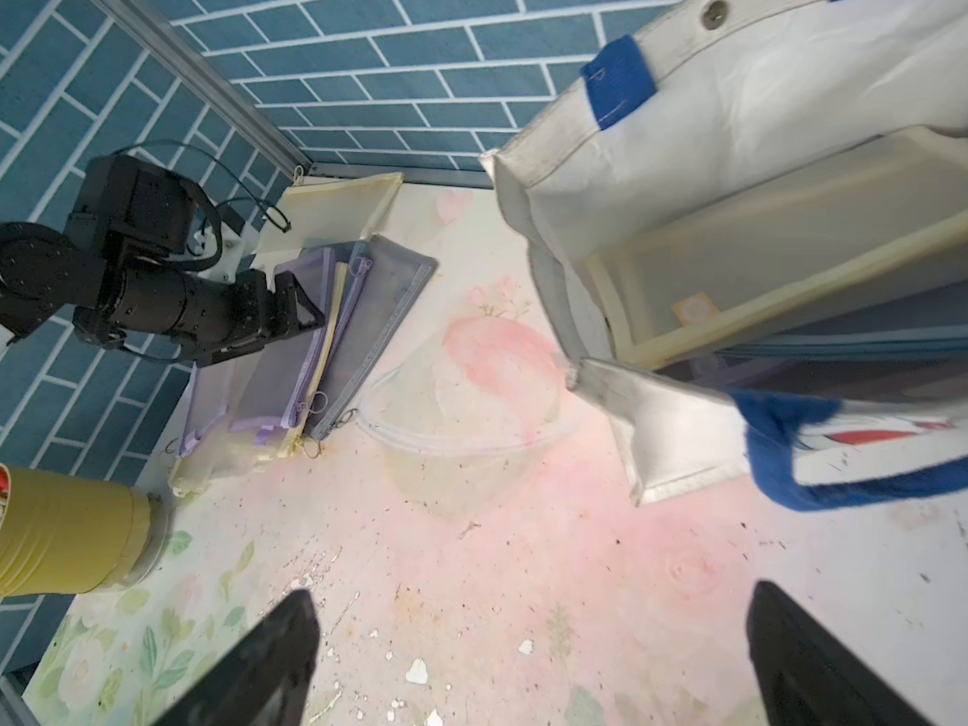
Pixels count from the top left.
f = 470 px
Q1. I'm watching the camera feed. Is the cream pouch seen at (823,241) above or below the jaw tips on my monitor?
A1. Above

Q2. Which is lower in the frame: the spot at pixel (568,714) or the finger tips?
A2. The spot at pixel (568,714)

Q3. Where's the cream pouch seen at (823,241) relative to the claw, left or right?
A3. Right

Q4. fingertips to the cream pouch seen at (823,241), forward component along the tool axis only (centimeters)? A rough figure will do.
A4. 21 centimeters

